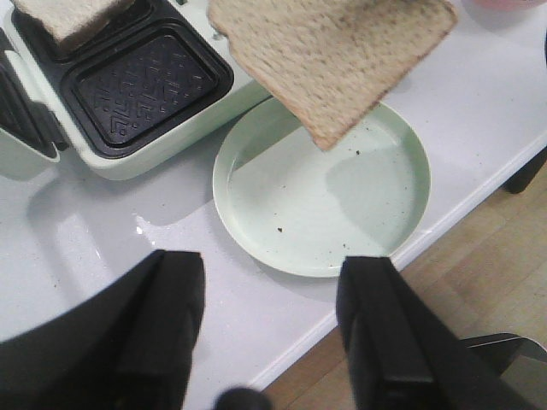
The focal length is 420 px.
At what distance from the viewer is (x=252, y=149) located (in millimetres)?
399

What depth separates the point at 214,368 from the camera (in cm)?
31.8

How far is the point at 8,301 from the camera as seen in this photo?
0.357m

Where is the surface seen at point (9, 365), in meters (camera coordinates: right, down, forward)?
(-0.040, 0.027, 0.063)

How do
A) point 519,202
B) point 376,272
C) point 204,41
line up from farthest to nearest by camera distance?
point 519,202 > point 204,41 > point 376,272

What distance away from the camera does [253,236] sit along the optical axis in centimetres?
36.1

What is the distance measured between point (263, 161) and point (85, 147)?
6.02 inches

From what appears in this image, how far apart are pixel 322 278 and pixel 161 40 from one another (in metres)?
0.267

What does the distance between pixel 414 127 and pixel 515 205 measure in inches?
35.34

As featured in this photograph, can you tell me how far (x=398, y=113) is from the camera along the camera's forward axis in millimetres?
390

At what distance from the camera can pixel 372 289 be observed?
0.322 feet

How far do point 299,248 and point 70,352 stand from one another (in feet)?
0.956

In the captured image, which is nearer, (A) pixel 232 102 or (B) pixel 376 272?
(B) pixel 376 272

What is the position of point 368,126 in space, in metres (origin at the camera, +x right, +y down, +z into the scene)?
(0.091, -0.058, 0.403)

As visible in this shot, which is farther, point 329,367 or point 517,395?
point 329,367

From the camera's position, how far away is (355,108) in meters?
0.244

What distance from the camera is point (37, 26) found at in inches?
16.85

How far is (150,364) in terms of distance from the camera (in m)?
0.074

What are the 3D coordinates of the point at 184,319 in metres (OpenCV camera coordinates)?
(-0.018, 0.027, 0.086)

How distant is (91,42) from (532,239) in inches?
43.59

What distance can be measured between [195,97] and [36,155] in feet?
0.442

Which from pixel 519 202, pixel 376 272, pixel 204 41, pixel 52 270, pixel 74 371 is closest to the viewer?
pixel 74 371
